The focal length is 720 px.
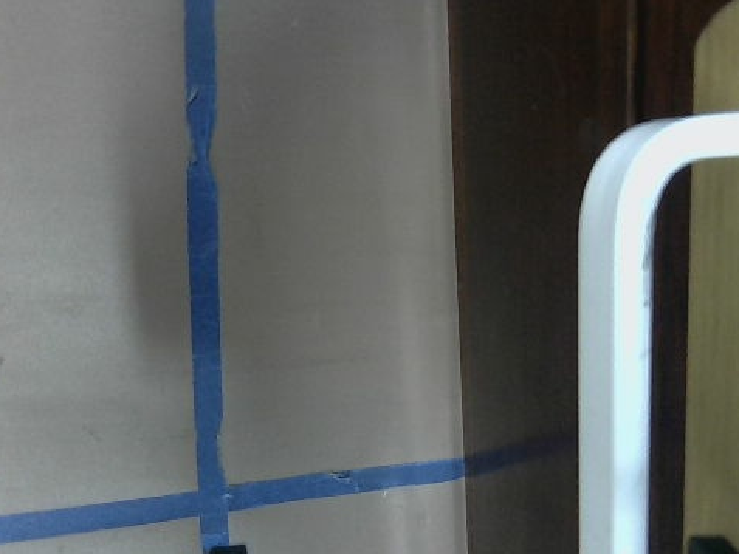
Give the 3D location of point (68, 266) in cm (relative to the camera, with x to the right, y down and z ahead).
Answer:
(-10.1, -0.3, 24.7)

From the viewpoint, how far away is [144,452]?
261mm

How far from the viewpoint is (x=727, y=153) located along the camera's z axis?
122mm

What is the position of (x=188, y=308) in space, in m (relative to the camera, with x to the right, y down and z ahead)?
(-0.064, 0.011, 0.259)

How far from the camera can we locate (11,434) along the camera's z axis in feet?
0.815

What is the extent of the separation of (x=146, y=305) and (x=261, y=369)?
1.84 inches

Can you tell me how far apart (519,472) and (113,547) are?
0.149m

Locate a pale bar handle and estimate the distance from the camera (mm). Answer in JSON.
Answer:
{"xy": [611, 389], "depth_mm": 124}

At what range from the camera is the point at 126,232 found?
0.250m

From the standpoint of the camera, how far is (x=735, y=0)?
12.9cm

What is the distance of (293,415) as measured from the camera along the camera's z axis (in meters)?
0.274

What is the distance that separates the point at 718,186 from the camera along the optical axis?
0.135m

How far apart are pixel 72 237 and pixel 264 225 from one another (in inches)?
2.51

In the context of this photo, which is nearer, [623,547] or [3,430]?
[623,547]

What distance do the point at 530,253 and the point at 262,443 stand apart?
12.6 centimetres

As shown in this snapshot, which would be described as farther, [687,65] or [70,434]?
[70,434]

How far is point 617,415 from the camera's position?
0.124m

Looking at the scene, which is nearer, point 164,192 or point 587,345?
point 587,345
